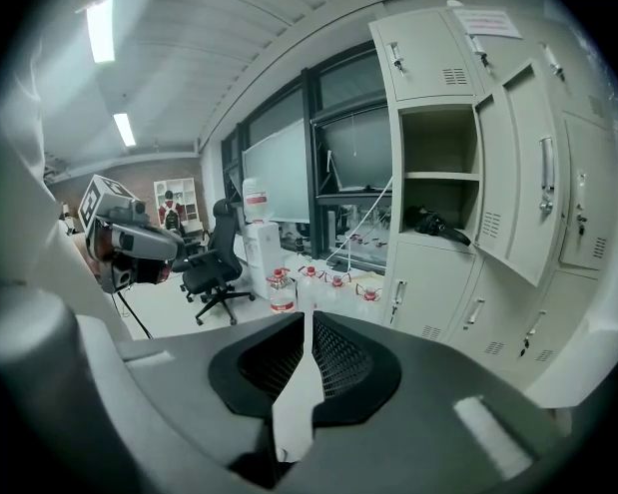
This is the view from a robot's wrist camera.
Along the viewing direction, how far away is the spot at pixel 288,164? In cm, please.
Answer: Somewhere near 172.2 cm.
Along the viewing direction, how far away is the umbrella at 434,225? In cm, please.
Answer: Somewhere near 40.4 cm.
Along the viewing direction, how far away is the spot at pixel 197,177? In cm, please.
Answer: Somewhere near 325.0 cm.
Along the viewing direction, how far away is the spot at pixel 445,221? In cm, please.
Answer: Somewhere near 61.6 cm.
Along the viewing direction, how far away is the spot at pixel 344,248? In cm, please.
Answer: Somewhere near 169.5 cm.
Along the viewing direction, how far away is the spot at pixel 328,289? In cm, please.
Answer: Somewhere near 105.8 cm.
